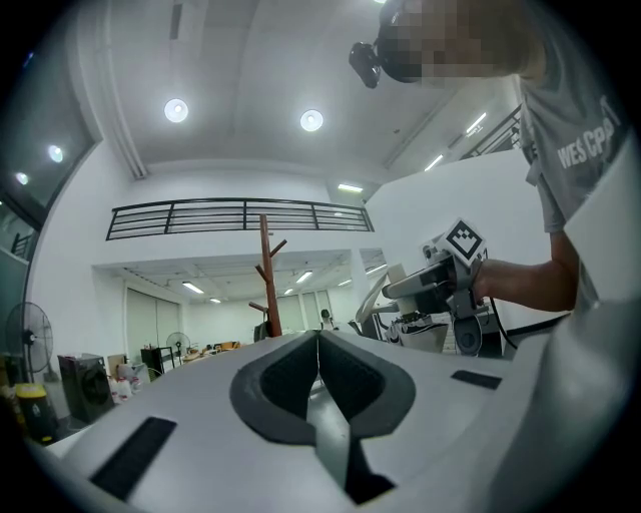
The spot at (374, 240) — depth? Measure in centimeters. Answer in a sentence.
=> In this image, the depth of the spot at (374, 240) is roughly 342.4 centimeters.
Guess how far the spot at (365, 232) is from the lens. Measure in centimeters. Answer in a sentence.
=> The distance between the lens and the spot at (365, 232) is 340.3 centimeters.
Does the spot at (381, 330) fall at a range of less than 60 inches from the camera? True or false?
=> False.
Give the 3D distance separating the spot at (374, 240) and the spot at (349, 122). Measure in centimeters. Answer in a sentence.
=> The Euclidean distance from the spot at (374, 240) to the spot at (349, 122) measures 296.2 centimeters.
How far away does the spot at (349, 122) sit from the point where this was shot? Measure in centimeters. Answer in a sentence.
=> In camera coordinates, the spot at (349, 122) has a depth of 290.5 centimeters.
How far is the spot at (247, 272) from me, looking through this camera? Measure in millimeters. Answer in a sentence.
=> Relative to the camera, the spot at (247, 272) sits at a depth of 3432 millimeters.
